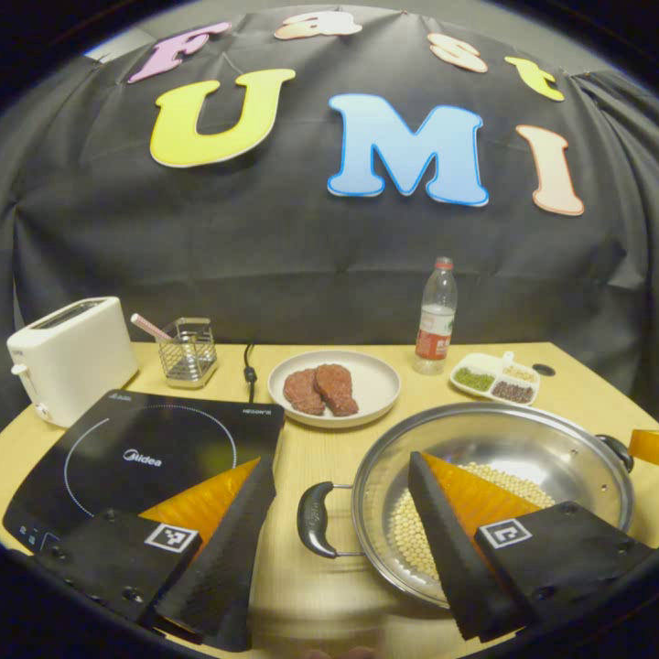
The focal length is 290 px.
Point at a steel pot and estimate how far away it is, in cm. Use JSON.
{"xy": [511, 437], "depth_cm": 28.0}
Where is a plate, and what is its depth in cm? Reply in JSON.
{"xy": [372, 373], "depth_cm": 50.4}
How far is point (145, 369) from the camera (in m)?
0.523
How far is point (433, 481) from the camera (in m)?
0.112
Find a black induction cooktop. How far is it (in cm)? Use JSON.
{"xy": [148, 445], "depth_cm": 25.3}
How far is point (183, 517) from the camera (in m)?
0.079
